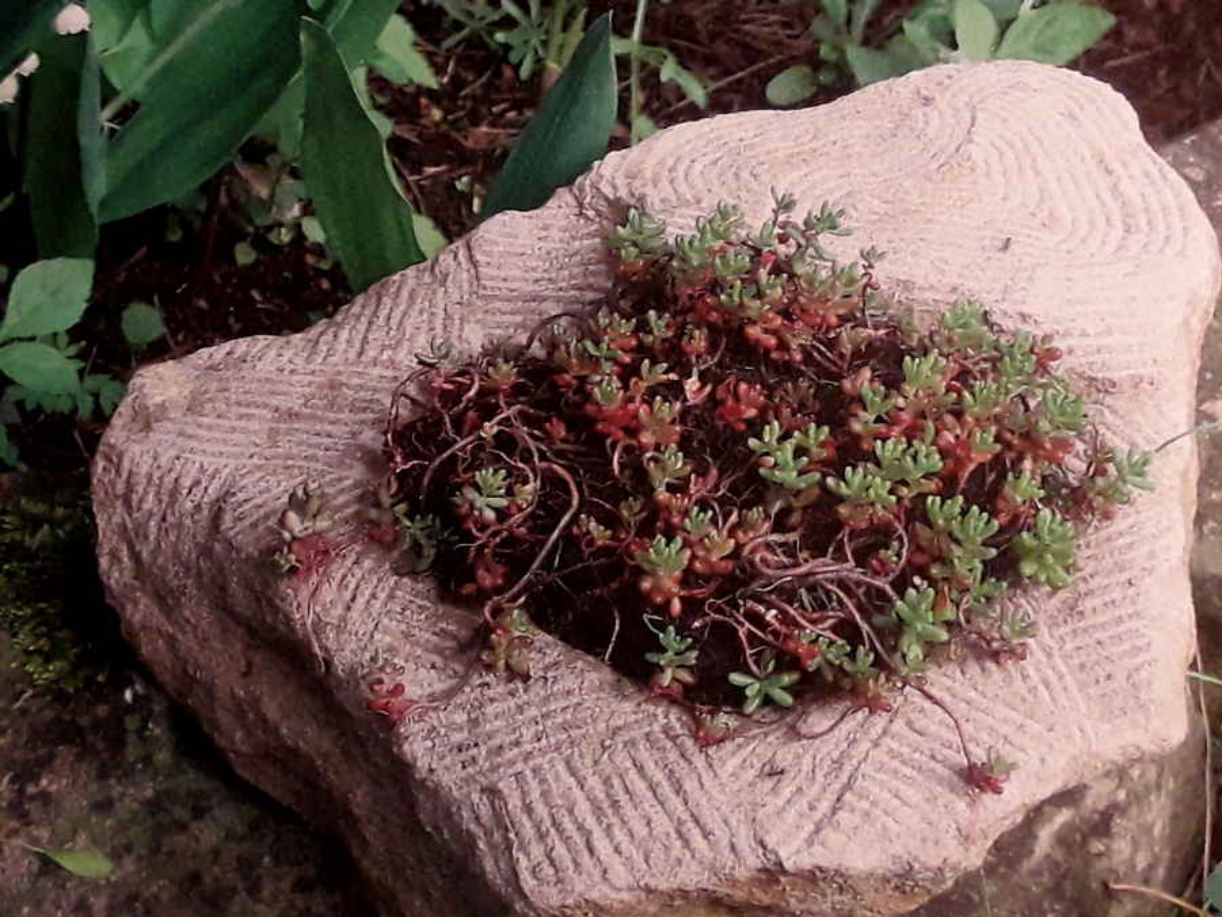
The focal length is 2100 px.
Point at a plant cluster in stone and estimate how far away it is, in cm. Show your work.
Location: (750, 474)
Edge pixels: (392, 468), (1146, 484)
Apparent span = √((1146 − 392)² + (484 − 468)²) = 754 px
True span ≈ 23.5 cm
Depth = focal length × true span ÷ apparent span = 2100 × 23.5 ÷ 754 = 65.5 cm
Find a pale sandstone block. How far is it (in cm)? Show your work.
Location: (583, 746)
Edge pixels: (233, 754), (1210, 307)
Apparent span = √((1210 − 233)² + (754 − 307)²) = 1074 px
True span ≈ 34.8 cm
Depth = focal length × true span ÷ apparent span = 2100 × 34.8 ÷ 1074 = 68.0 cm
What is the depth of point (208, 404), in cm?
70.6
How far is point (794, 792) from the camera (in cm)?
62.3
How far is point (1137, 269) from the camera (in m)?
0.711
